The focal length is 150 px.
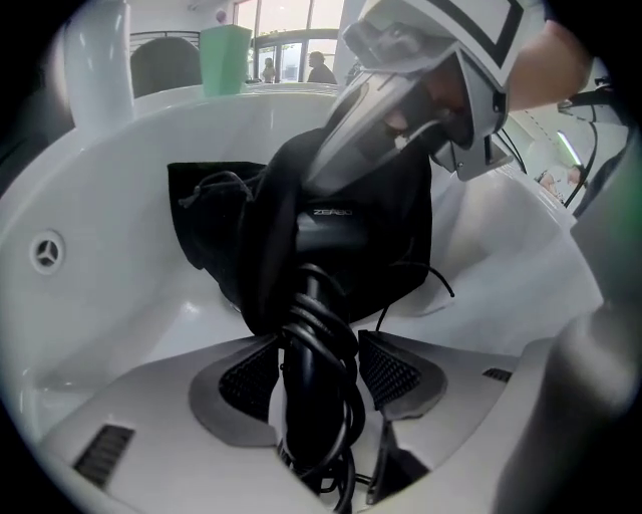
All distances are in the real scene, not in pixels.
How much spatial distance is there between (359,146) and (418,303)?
0.165 metres

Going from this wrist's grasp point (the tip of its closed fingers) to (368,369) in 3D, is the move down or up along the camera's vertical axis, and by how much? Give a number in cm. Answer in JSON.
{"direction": "down", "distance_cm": 2.9}

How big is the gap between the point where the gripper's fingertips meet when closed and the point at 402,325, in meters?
0.088

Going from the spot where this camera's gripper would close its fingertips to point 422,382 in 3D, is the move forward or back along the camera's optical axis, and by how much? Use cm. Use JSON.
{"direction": "back", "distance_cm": 6.6}

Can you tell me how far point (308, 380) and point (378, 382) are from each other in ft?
0.153

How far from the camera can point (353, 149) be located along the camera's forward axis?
0.076 metres

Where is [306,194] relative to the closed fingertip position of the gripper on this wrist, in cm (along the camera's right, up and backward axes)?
(-1.9, 10.3, -0.3)

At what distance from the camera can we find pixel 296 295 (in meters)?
0.099

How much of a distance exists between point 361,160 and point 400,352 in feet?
0.372

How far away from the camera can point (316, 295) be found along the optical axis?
101 millimetres

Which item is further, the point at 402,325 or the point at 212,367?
the point at 402,325

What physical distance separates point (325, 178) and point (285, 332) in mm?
109

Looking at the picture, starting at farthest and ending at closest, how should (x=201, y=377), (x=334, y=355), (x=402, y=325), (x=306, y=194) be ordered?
(x=402, y=325)
(x=306, y=194)
(x=334, y=355)
(x=201, y=377)

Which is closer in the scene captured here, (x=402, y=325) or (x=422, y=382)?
(x=422, y=382)

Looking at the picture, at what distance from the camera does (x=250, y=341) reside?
0.084 meters

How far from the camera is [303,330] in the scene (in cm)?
9.1

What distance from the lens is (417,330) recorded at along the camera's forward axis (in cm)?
13.9

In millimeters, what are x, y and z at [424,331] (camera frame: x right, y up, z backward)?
(115, -83, -138)

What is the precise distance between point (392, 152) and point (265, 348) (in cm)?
14.3

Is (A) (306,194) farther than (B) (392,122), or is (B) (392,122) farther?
(A) (306,194)

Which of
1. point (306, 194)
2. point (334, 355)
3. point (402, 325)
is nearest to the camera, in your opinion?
point (334, 355)

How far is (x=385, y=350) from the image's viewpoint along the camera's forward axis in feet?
0.250

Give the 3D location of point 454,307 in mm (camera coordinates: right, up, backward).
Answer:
(161, -61, -142)

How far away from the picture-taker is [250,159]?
0.174 meters

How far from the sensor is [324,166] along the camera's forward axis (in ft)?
0.299

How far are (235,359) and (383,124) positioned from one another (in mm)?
141

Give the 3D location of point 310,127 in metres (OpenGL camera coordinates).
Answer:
(-0.014, 0.179, -0.171)
